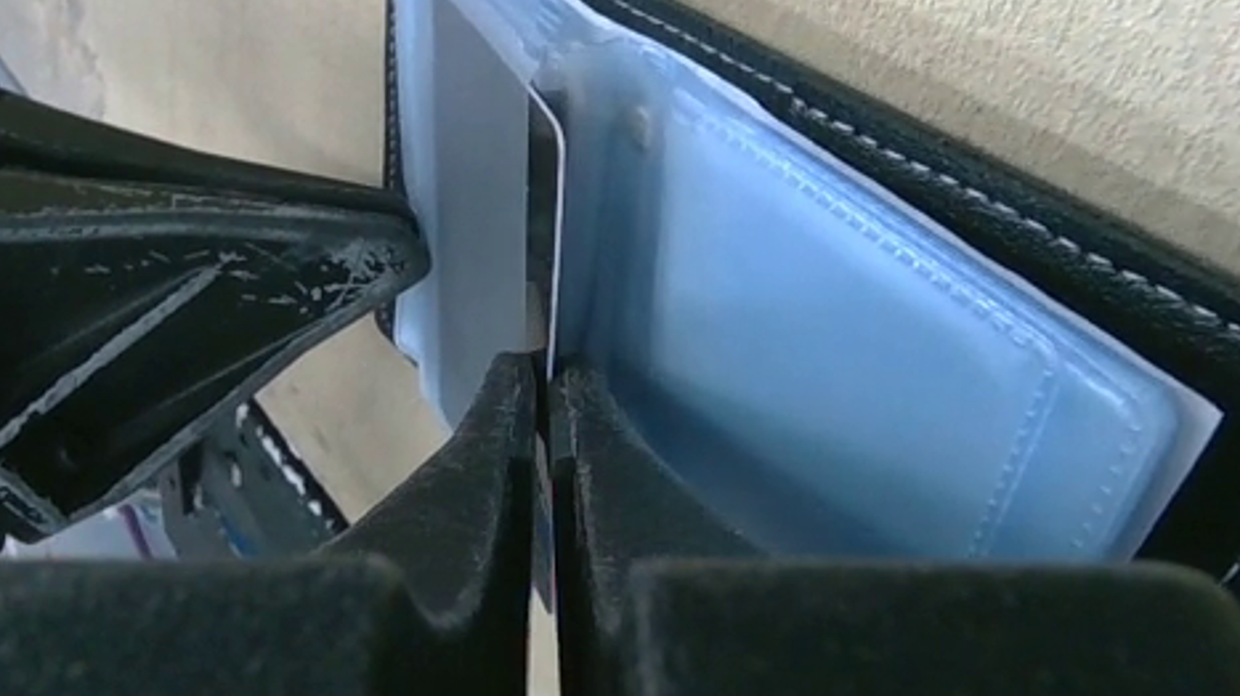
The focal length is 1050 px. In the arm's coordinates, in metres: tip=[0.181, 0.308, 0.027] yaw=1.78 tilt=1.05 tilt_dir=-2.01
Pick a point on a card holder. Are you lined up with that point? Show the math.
Card holder: at (1076, 394)
Spot straight below the gripper: (647, 343)
Gap right in the image: about 0.071 m
Gap up in the image: about 0.023 m, after correcting for the viewing angle (in raw pixels, the point is below the landing spot)
Image right, in the arm's axes = (cos(yaw), sin(yaw)) = (cos(1.78), sin(1.78)) = (-0.208, 0.978)
Image up, in the arm's axes = (-sin(yaw), cos(yaw)) = (-0.978, -0.208)
Move = gap right * image right + gap up * image up = 0.071 * (-0.208, 0.978) + 0.023 * (-0.978, -0.208) = (-0.037, 0.065) m
New position = tip + move = (0.181, 0.308) + (-0.037, 0.065) = (0.144, 0.373) m
Length of the move = sqrt((-0.037)^2 + 0.065^2) = 0.075 m
Lined up (within 0.02 m)? 0.075 >= 0.02, so no
